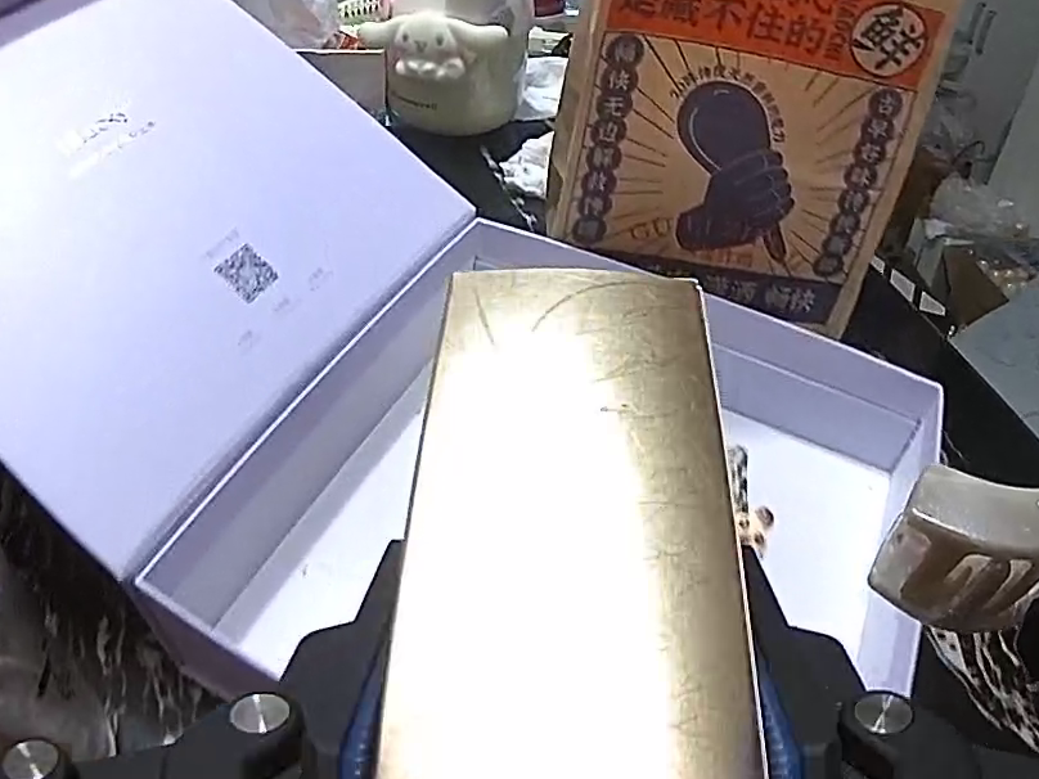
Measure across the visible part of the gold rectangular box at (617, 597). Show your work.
Actual span ≈ 4.3 cm
Opposite edges: (402, 580), (745, 608)
Span in pixels = √((745 − 402)² + (608 − 580)²) = 344 px
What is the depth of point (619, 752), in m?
0.079
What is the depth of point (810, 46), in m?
0.288
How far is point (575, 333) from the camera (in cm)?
12.4
